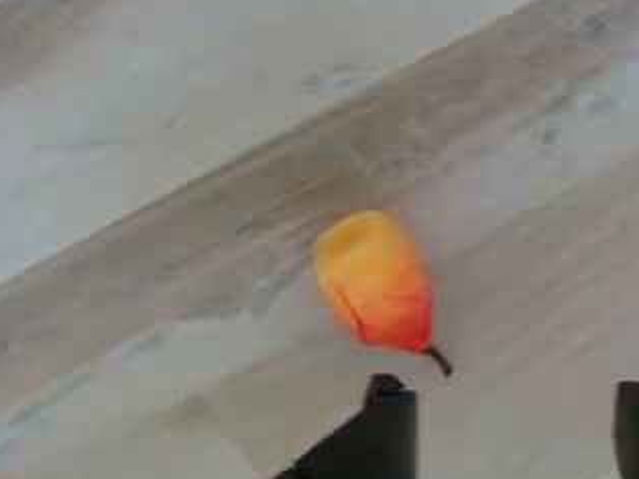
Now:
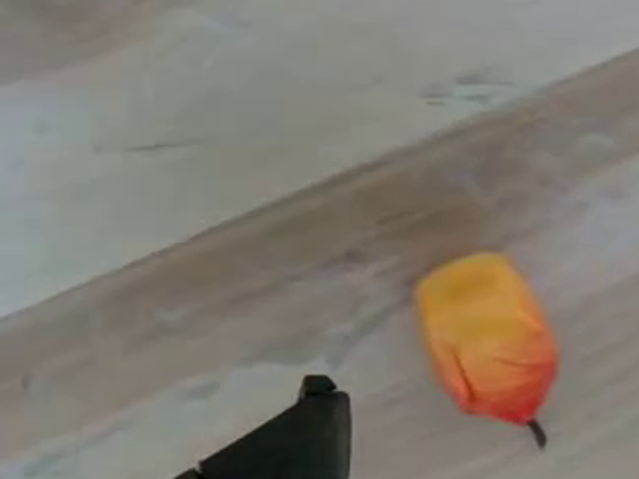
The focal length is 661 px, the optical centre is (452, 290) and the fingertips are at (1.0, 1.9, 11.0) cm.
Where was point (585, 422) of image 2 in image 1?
[485, 351]
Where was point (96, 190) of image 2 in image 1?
[45, 184]
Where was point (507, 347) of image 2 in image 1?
[385, 285]
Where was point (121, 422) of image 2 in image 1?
[86, 375]
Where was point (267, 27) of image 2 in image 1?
[165, 42]
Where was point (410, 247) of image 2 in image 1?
[309, 211]
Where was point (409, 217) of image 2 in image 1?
[305, 187]
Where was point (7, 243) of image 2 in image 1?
out of view
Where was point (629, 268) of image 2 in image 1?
[504, 214]
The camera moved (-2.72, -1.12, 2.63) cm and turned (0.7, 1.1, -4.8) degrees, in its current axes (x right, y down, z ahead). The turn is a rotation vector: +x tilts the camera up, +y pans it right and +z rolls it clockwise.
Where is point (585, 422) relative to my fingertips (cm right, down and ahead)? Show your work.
In image 1: (485, 351)
Lens distortion: small
With the camera's turn undone = (485, 351) rotated by (-0.7, -1.1, 4.8) degrees = (467, 361)
Disparity in x = 467 - 585 = -118 px
Pixels from centre = 467 - 452 = 15 px
Depth = (focal length * move right - pixels from centre * move ahead) / disparity = (661 * (-2.72) - 15 * 2.63) / (-118) = (-1797.92 - 39.45) / (-118) = -1837.37 / (-118) = 15.6 cm
Right of the camera = (x - centre x) * depth / focal length = (585 - 452) * 15.6 / 661 = 3.1 cm
Down from the camera = (y - centre y) * depth / focal length = (422 - 290) * 15.6 / 661 = 3.1 cm
From the fingertips = (right, down, depth) - fingertips = (3.1, 3.1, 15.6) - (1.0, 1.9, 11.0) = (2.1, 1.2, 4.6) cm
Would closing now pinch that exact spot? no
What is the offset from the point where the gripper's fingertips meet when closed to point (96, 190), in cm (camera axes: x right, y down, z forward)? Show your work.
In image 1: (45, 184)
Lens distortion: small
With the camera's turn undone = (45, 184) rotated by (-0.7, -1.1, 4.8) degrees = (38, 157)
Disparity in x = 38 - 96 = -58 px
Pixels from centre = 38 - 452 = -414 px
Depth = (focal length * move right - pixels from centre * move ahead) / disparity = (661 * (-2.72) - (-414) * 2.63) / (-58) = (-1797.92 - (-1088.82)) / (-58) = -709.1 / (-58) = 12.2 cm
Right of the camera = (x - centre x) * depth / focal length = (96 - 452) * 12.2 / 661 = -6.6 cm
Down from the camera = (y - centre y) * depth / focal length = (190 - 290) * 12.2 / 661 = -1.8 cm
From the fingertips = (right, down, depth) - fingertips = (-6.6, -1.8, 12.2) - (1.0, 1.9, 11.0) = (-7.6, -3.7, 1.2) cm
Would closing now pinch that exact spot? no
